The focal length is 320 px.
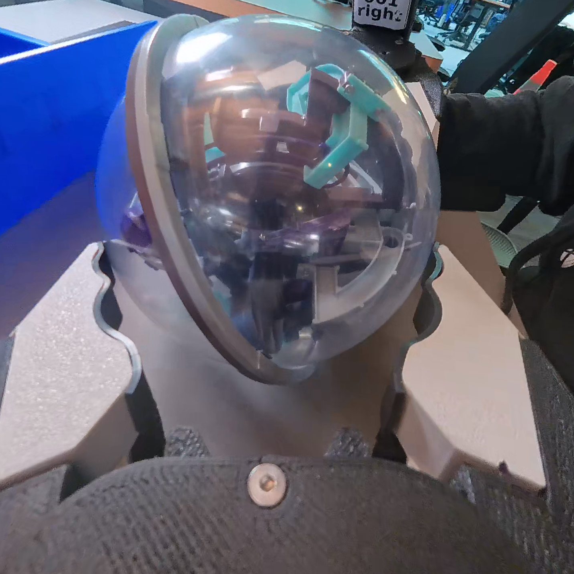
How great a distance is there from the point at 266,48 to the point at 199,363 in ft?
0.512

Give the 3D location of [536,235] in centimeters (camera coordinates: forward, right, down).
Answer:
(184.3, 135.2, -29.6)

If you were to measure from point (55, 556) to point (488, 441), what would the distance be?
2.80 inches

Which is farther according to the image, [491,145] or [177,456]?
[491,145]

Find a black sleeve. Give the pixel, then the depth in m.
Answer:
[535,144], 0.340 m

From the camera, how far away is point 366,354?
220 millimetres

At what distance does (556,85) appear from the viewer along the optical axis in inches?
13.33

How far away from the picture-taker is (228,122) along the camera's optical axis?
0.323ft

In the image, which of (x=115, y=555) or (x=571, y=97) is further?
(x=571, y=97)

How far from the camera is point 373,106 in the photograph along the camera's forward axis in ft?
0.362

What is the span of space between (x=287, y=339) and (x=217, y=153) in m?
0.064

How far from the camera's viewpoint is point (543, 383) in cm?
7.6

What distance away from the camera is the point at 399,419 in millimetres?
75

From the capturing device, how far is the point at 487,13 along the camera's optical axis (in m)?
4.731

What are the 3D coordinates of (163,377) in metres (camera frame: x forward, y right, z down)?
(0.177, -0.068, 0.048)

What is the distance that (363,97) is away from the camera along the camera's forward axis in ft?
0.360

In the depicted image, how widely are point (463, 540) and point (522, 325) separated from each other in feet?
0.915

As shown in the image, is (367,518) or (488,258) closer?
(367,518)
